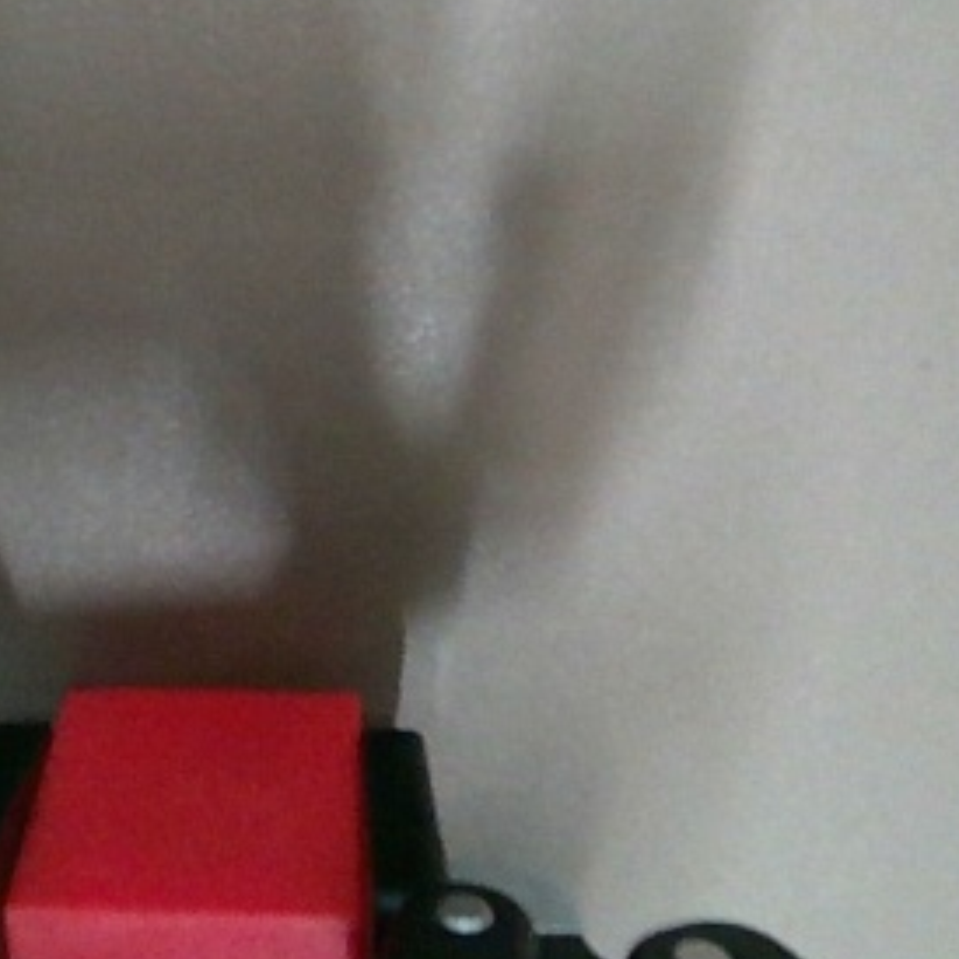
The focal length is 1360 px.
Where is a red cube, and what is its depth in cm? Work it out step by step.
Location: (187, 911)
Edges: (8, 924), (369, 924)
Apparent size = 369 - 8 = 361 px
Real size: about 3.3 cm
Distance from the camera = focal length * real size / apparent size = 1360 * 3.3 / 361 = 12.4 cm
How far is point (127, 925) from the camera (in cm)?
12.5
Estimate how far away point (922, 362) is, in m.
0.142
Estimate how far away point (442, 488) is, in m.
0.150
